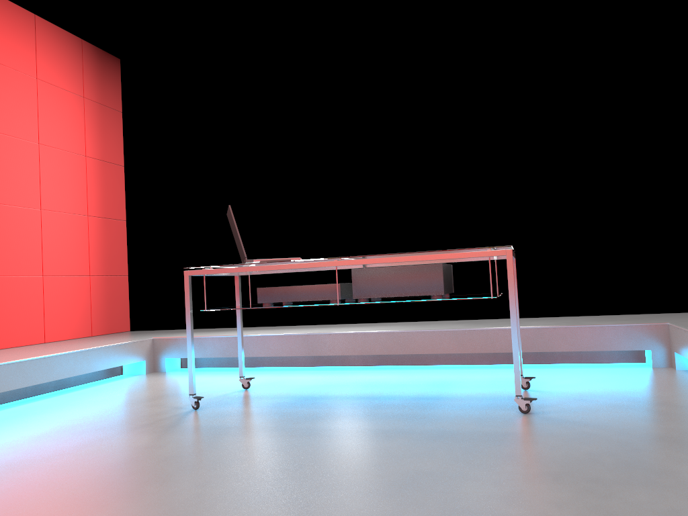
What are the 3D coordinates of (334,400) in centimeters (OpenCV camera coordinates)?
(-4, 70, 294)

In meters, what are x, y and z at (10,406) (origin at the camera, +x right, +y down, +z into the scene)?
(-1.81, 0.81, 3.24)

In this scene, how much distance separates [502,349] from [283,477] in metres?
2.19

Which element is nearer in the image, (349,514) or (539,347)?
(349,514)

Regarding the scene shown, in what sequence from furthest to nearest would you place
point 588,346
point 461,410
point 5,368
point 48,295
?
point 48,295, point 588,346, point 5,368, point 461,410

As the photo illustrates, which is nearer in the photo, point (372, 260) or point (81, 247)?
point (372, 260)

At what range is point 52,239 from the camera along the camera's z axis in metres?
4.57

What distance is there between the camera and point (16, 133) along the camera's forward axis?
430 centimetres

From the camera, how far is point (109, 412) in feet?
9.64

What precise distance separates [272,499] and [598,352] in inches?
107

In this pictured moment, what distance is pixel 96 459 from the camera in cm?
208

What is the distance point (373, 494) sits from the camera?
1.60 metres

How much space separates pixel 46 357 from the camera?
3.41 m

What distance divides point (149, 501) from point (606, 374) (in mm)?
2545

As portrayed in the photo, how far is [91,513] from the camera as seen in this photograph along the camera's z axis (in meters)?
1.57

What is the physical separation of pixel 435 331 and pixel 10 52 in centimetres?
360

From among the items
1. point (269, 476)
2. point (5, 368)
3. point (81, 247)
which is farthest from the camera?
point (81, 247)

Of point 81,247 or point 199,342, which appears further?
point 81,247

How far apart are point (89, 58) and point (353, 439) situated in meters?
4.36

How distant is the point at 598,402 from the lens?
2577 millimetres

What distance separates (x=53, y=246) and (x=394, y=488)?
151 inches

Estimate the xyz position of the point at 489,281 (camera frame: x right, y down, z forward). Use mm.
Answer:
(1087, 173, 4452)

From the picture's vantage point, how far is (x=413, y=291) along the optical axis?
8.97 feet
